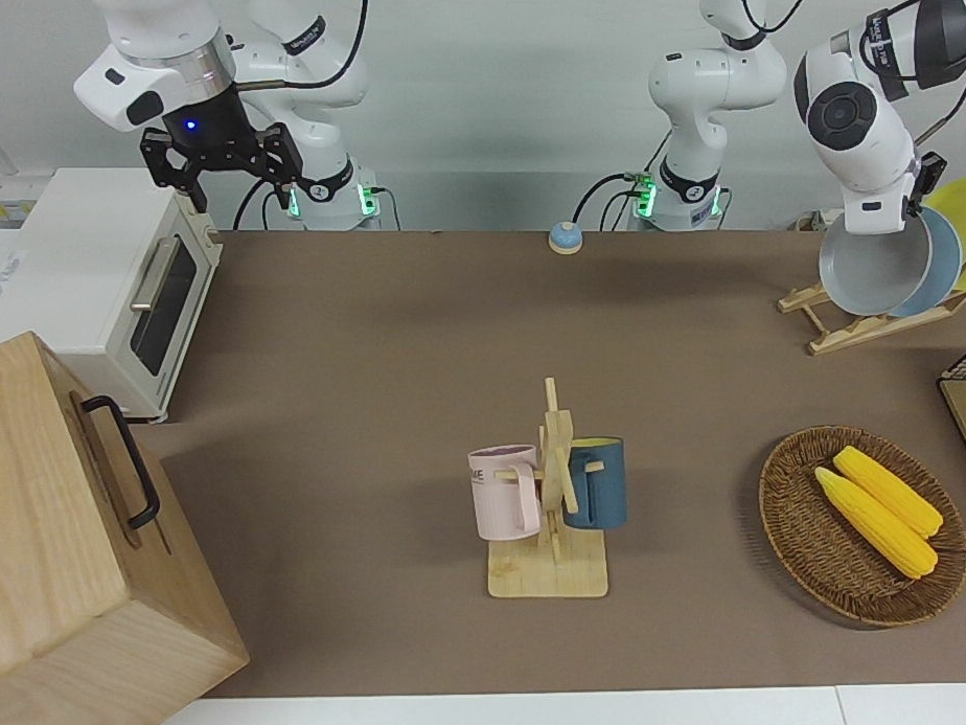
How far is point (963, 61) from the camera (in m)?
0.686
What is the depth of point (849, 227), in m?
0.821
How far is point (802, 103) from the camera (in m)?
0.770
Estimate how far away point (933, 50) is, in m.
0.679
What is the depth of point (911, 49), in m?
0.689
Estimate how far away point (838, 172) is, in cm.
74.9
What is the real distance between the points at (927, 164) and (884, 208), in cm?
14.6
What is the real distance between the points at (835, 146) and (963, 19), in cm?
17.0
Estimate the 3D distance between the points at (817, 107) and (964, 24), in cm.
15.6
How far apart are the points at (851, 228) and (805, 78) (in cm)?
19.6
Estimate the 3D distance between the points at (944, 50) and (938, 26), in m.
0.025
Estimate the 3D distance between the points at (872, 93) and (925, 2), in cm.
11.4
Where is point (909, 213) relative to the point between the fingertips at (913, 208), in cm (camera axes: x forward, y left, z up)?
-0.9, 1.2, -1.0
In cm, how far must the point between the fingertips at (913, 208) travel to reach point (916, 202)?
4.6
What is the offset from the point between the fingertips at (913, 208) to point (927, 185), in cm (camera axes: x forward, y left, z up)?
-6.4, 1.9, 1.8
